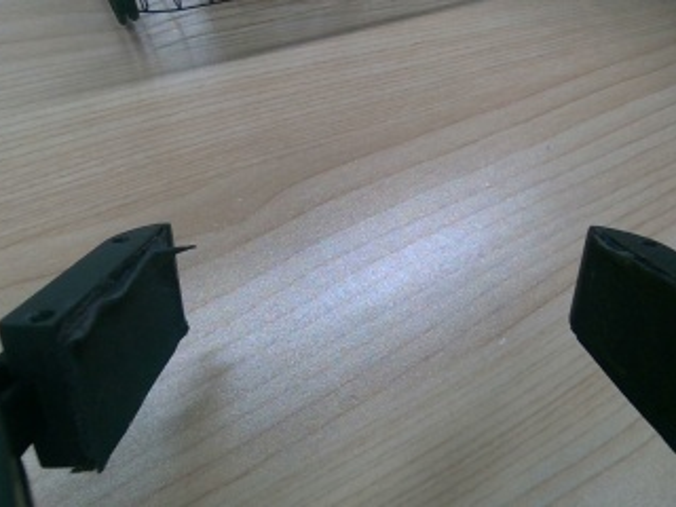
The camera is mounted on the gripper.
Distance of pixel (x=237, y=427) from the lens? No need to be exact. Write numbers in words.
twelve centimetres
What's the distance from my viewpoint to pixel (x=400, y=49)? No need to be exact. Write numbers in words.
nineteen centimetres
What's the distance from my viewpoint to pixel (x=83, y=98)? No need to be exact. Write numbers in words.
sixteen centimetres
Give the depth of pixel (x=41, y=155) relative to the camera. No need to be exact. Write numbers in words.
fifteen centimetres
